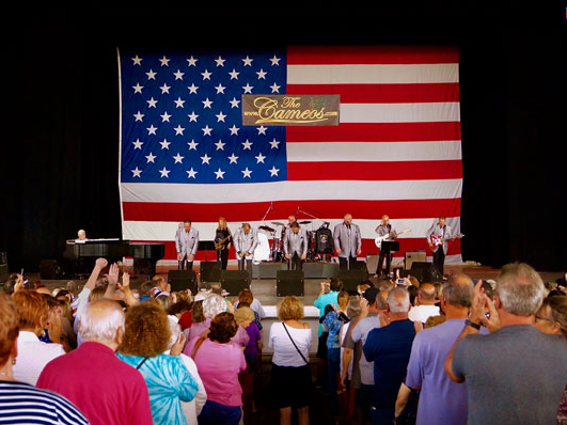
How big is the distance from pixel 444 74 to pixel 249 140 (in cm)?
527

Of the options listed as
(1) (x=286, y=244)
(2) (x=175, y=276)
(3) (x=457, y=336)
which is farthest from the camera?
(1) (x=286, y=244)

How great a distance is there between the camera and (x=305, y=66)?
16290mm

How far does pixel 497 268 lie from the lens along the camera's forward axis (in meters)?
15.2

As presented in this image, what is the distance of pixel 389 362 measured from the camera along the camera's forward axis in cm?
379

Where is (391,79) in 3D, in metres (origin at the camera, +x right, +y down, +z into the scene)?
(2.76, -3.40, 16.17)

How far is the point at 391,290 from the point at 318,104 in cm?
1209

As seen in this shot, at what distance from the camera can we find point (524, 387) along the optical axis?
8.11ft

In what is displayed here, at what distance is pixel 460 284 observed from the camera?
316 centimetres

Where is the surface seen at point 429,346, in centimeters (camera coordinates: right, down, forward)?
(71, 65, 308)

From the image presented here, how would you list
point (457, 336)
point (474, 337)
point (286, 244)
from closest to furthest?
point (474, 337) → point (457, 336) → point (286, 244)

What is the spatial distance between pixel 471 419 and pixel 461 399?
0.46 meters

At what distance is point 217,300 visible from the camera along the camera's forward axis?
15.1ft

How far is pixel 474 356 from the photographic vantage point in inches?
99.1

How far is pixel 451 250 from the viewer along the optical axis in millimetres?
16143

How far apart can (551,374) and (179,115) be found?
14.8 metres

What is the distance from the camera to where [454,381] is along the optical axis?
2819 mm

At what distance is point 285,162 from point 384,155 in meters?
2.53

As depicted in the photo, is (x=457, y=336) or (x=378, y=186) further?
(x=378, y=186)

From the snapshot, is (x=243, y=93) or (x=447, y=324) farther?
(x=243, y=93)

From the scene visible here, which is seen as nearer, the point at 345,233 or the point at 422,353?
the point at 422,353

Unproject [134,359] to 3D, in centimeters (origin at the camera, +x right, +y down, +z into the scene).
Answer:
(-68, 66, 288)

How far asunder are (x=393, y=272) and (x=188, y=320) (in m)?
8.60
